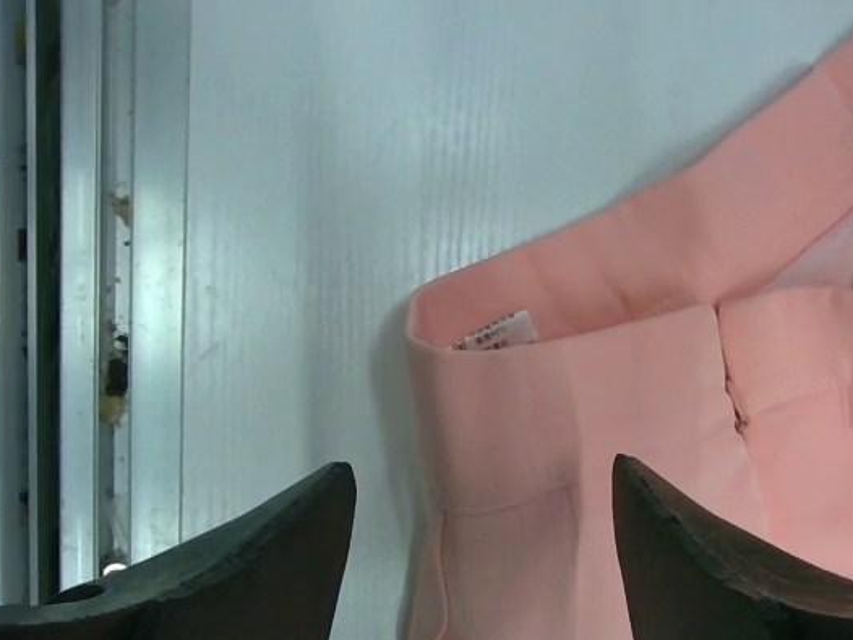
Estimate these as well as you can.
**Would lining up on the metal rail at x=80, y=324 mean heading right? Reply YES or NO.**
NO

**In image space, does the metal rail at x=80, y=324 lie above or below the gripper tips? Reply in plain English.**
The metal rail at x=80, y=324 appears above the gripper tips in the 2D image.

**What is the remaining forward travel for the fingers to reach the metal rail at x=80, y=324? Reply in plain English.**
Moving straight along its axis, the tool tip reaches the level of the metal rail at x=80, y=324 after 4.5 cm.

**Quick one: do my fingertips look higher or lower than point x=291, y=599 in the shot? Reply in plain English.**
In the shot, the fingertips appear higher than point x=291, y=599.

